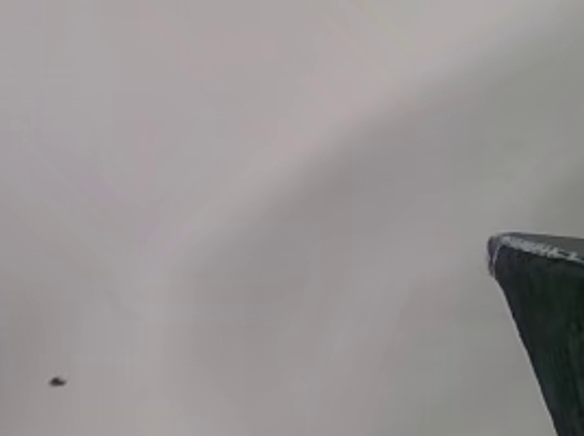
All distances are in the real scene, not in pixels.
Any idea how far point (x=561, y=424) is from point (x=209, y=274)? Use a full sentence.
Point (x=561, y=424) and point (x=209, y=274) are 0.113 m apart.
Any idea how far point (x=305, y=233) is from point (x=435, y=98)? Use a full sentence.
Point (x=305, y=233) and point (x=435, y=98) are 0.042 m apart.
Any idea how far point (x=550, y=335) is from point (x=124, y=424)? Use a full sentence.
Point (x=550, y=335) and point (x=124, y=424) are 0.118 m apart.
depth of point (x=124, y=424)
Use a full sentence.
From the lens, point (x=124, y=424) is about 0.189 m away.
